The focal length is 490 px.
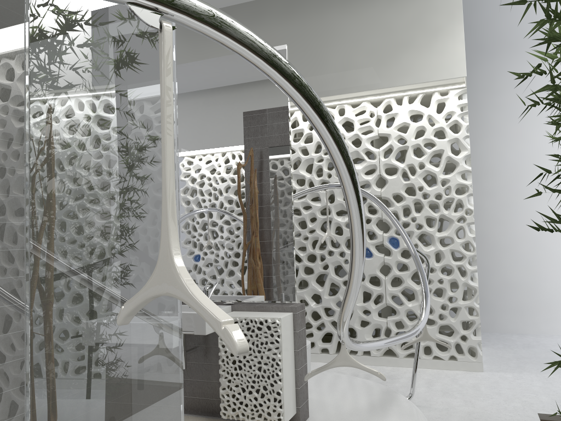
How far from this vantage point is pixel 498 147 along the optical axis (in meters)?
7.35

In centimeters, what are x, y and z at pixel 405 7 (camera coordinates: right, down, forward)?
(136, -221, 530)

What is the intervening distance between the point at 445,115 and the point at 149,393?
15.3 feet

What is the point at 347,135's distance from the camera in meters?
5.88

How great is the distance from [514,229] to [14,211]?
7187 millimetres

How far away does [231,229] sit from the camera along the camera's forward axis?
12.7 ft

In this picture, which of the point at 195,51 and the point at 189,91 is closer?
the point at 189,91

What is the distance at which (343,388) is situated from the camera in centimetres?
433

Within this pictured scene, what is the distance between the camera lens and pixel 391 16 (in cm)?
534

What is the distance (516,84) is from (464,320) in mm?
3976

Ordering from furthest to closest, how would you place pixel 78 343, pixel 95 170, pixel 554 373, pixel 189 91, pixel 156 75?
pixel 554 373, pixel 189 91, pixel 156 75, pixel 95 170, pixel 78 343

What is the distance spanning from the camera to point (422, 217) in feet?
18.1

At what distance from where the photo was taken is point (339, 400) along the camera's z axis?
401 centimetres

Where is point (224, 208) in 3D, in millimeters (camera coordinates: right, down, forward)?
(-451, -15, 3904)

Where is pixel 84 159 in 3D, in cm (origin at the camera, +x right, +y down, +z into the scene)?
(-66, -17, 163)

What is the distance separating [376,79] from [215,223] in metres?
2.65

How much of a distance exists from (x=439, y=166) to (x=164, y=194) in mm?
5085

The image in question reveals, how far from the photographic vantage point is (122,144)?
1820 mm

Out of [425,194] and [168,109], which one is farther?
[425,194]

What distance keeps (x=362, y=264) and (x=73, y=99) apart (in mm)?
1206

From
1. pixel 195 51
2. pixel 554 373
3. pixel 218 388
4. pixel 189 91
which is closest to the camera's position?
pixel 218 388

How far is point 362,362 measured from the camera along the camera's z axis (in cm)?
568

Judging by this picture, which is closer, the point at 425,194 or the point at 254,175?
the point at 254,175
